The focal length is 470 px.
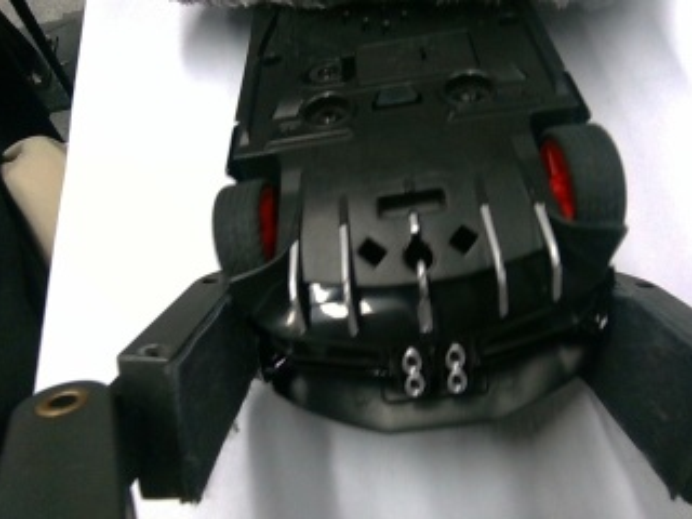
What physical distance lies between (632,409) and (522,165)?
43mm

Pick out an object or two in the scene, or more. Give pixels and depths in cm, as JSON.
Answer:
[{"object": "car", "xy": [416, 217], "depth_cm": 7.2}]

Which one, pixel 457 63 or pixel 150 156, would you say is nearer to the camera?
pixel 457 63

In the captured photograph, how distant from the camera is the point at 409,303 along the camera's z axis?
6.8cm

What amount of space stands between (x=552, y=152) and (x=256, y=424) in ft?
0.273

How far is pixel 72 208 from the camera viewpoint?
140mm

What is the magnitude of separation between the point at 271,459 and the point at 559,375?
63 millimetres

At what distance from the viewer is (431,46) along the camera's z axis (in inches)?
3.82

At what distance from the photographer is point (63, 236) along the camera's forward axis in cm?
13.6

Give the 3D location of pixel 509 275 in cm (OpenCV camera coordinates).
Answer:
(2.4, 0.2, 6.7)

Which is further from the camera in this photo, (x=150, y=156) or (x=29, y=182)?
(x=29, y=182)

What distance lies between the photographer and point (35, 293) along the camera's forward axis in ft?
0.747

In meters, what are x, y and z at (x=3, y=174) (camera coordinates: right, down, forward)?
(-0.196, -0.049, 0.279)

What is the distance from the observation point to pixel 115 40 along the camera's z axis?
0.169m

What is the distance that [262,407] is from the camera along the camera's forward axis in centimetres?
10.8

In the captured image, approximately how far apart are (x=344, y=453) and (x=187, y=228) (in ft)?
0.239

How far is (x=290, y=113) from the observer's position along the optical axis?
3.59 inches

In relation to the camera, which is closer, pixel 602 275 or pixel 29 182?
pixel 602 275
